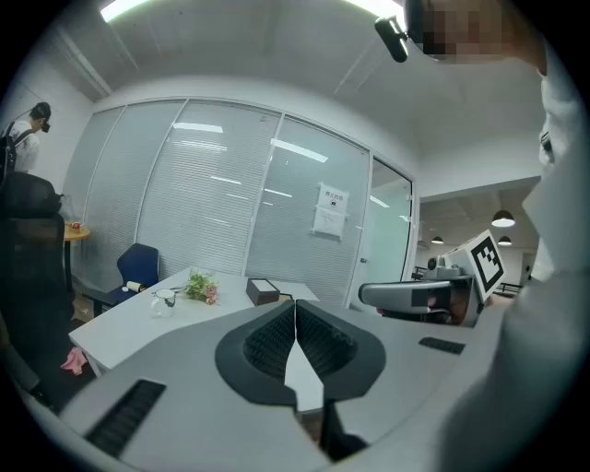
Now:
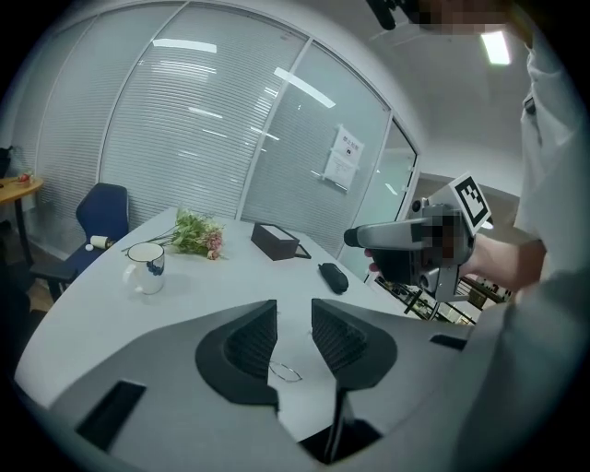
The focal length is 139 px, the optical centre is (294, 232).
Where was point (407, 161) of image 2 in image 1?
[403, 191]
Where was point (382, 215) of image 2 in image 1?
[388, 251]
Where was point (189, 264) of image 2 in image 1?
[193, 305]
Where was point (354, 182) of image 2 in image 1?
[346, 229]
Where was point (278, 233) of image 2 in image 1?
[264, 286]
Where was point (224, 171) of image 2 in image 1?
[229, 238]
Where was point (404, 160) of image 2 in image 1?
[401, 191]
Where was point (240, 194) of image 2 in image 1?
[243, 254]
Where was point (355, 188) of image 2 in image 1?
[348, 233]
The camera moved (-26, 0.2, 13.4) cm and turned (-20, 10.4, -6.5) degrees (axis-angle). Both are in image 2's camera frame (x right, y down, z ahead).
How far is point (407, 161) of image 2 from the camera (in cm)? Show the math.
Match in image 1: (403, 191)
Lens distortion: too large to triangulate
Depth by eye ~ 158.8 cm
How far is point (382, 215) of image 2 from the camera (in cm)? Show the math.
Match in image 1: (388, 251)
Lens distortion: too large to triangulate
Depth by eye ~ 167.0 cm
